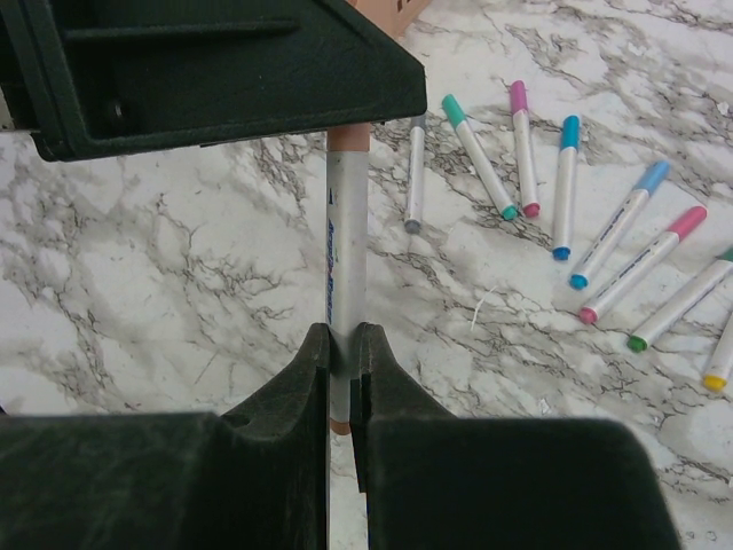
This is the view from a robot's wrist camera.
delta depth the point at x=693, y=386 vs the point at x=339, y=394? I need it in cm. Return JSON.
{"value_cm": 18.1}
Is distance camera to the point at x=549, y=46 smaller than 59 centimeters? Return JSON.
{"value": true}
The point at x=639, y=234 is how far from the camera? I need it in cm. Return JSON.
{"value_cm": 33.9}
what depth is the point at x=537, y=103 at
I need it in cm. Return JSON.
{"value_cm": 38.3}
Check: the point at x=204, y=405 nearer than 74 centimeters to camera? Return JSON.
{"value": true}
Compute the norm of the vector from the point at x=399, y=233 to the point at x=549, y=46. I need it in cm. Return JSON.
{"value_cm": 22.0}
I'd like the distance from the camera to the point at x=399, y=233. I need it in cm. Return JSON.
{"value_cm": 36.6}
